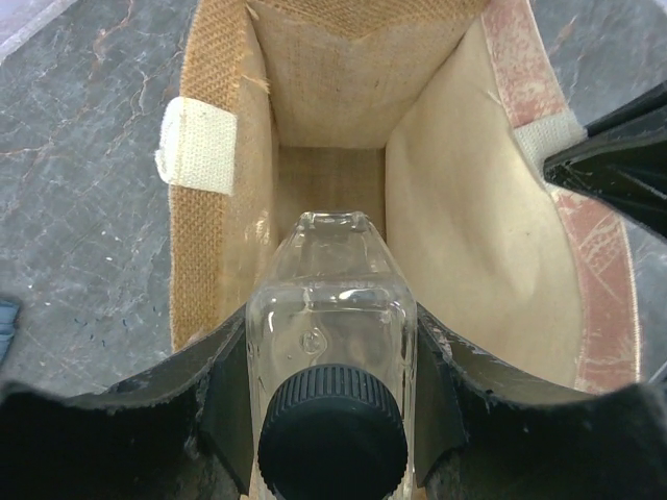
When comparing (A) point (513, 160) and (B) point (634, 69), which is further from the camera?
(B) point (634, 69)

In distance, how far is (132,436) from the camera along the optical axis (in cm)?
4.9

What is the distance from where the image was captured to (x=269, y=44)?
21.9cm

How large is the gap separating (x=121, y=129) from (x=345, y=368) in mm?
410

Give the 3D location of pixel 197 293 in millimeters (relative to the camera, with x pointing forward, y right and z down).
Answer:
(177, -62, 19)

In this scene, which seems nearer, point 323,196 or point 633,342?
point 633,342

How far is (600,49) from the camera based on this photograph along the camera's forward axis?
0.451 metres

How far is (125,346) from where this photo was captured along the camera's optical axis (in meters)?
0.398

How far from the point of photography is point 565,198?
7.88 inches

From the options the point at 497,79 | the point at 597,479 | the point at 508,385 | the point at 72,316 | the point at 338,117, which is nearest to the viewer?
the point at 597,479

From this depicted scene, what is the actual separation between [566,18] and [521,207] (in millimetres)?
360

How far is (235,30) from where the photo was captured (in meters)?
0.186

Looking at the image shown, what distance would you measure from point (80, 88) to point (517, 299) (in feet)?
1.484

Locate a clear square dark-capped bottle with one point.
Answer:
(331, 276)

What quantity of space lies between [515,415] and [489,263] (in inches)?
9.18

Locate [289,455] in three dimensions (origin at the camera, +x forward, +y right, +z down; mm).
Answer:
(94, -12, 48)

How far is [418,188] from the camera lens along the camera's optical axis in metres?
0.345

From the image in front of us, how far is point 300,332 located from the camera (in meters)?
0.116
